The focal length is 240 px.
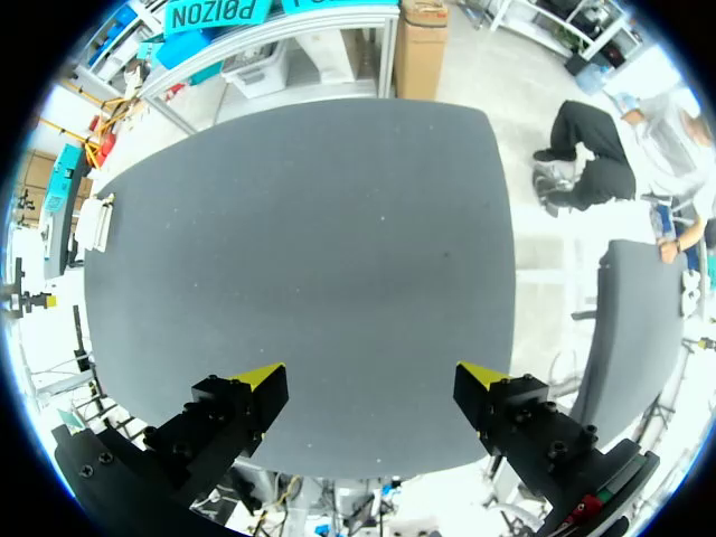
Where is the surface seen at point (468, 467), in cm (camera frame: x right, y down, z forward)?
(66.1, 127.9, 113.2)

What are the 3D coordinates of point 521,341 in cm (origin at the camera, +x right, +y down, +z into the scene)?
(84.6, 35.4, 110.4)

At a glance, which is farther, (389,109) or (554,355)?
(554,355)

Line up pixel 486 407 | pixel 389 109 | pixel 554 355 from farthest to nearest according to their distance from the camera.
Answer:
pixel 554 355, pixel 389 109, pixel 486 407

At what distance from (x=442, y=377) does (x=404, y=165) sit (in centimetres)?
33.2

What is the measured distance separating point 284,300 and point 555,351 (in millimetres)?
1549

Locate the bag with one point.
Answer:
[104, 219]

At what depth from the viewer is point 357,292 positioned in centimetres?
33.2

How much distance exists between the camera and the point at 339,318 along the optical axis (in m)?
0.333

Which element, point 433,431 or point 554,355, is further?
point 554,355

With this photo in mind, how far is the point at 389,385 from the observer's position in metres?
0.333

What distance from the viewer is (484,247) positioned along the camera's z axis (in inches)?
13.19

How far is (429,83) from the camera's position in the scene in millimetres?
675

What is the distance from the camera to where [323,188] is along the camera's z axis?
332 millimetres

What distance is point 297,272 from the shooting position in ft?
1.090

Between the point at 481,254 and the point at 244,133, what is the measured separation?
46.1 centimetres

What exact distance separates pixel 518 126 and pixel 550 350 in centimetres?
145.0

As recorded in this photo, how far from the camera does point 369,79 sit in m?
0.961
